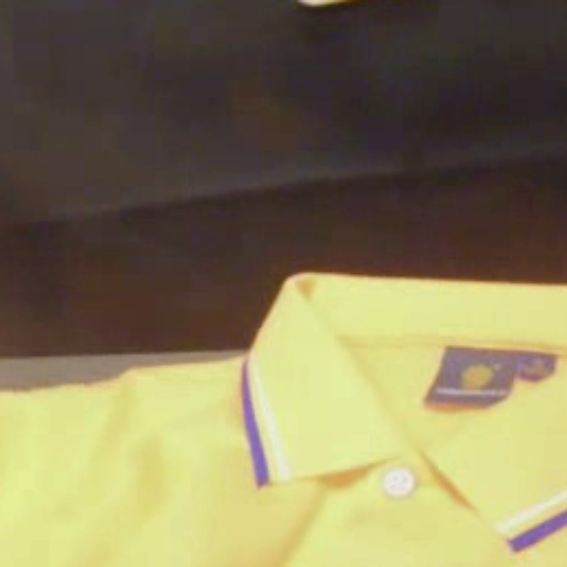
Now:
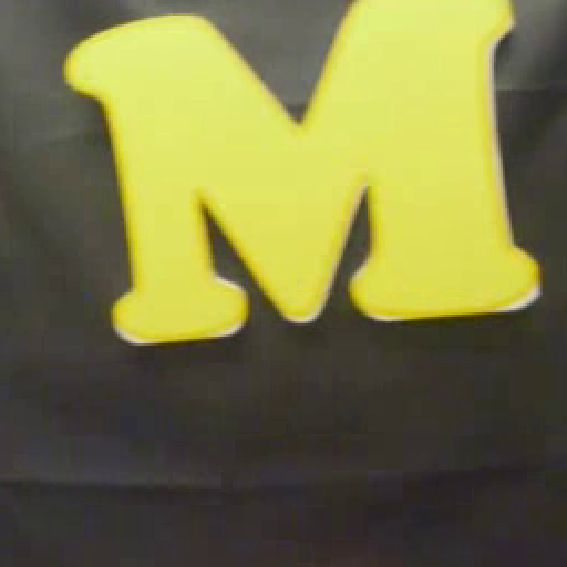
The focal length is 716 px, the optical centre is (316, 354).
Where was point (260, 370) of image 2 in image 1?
[448, 36]
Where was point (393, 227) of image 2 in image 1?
out of view
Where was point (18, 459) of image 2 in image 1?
[155, 181]
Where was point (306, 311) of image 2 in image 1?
out of view
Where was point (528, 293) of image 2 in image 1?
out of view
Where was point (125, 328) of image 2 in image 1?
out of view
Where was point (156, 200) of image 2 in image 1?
out of view
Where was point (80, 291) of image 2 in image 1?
out of view
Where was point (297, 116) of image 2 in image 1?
out of view
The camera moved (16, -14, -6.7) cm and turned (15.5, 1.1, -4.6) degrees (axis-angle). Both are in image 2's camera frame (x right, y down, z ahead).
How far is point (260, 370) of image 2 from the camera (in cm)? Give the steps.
Match in image 1: (448, 36)
Lens distortion: too large to triangulate
Depth by eye ≈ 61.1 cm
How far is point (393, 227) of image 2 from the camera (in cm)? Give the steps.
Match in image 1: out of view, so can't triangulate
Depth by eye ≈ 54.1 cm
